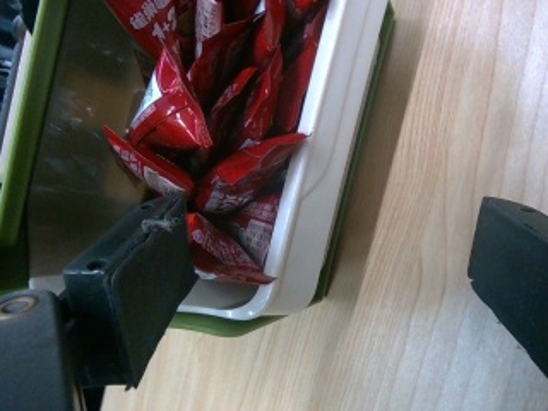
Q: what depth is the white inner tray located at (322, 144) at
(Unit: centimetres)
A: About 11.2 centimetres
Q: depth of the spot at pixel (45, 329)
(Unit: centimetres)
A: About 5.9 centimetres
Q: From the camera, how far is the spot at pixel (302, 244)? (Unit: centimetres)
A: About 11.6 centimetres
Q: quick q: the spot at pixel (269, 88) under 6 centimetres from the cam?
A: No
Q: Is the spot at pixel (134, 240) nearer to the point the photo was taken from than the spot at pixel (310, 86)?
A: Yes
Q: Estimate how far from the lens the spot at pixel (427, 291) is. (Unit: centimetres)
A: About 13.8 centimetres
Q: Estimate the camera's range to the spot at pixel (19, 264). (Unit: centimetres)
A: About 10.9 centimetres
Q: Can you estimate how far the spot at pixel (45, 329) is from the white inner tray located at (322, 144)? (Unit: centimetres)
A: About 8.2 centimetres
